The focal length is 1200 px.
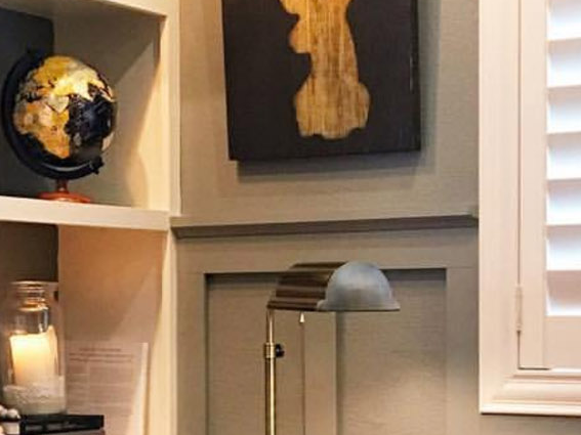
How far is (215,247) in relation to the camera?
271 centimetres

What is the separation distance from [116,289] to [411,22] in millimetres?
938

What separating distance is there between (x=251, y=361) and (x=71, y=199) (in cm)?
53

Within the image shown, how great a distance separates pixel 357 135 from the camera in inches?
98.7

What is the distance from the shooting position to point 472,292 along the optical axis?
238cm

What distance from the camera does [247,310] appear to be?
270cm

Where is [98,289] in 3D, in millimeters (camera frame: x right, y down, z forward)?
(-444, 168, 2843)

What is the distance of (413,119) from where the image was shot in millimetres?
2441

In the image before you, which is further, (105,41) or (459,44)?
(105,41)

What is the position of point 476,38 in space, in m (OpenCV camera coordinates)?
(0.37, -0.36, 2.40)

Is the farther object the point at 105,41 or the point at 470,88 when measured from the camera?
the point at 105,41

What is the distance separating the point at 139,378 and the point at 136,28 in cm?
80

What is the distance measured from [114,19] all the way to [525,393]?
4.22 ft

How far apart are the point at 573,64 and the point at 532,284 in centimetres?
43

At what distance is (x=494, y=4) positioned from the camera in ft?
7.76

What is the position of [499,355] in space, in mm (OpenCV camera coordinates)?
(411, 272, 2339)

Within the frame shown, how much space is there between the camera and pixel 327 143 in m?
2.55

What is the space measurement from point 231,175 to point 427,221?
0.51m

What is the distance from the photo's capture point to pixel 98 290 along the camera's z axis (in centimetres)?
284

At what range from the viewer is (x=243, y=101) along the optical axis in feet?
8.72
